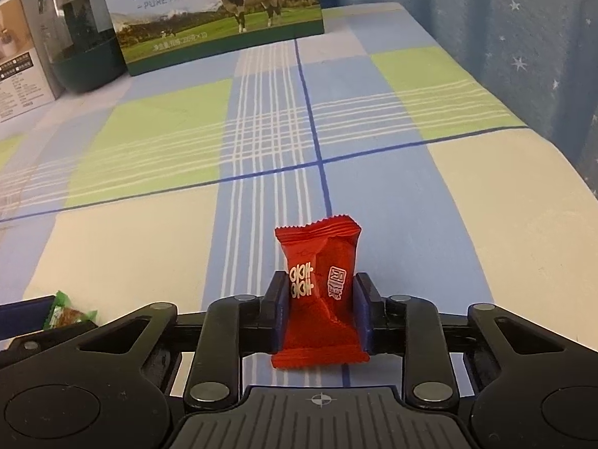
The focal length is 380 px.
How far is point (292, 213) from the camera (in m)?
0.234
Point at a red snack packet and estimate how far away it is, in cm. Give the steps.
Pixel: (320, 250)
Edges: (311, 223), (320, 365)
Span in the image = sqrt((320 - 311)**2 + (365 - 223)**2) = 142 px
True span ~ 5.4 cm
Depth = focal length * true span / span in the image = 380 * 5.4 / 142 = 14.5 cm
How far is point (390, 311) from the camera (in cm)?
10.0
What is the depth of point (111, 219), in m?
0.251
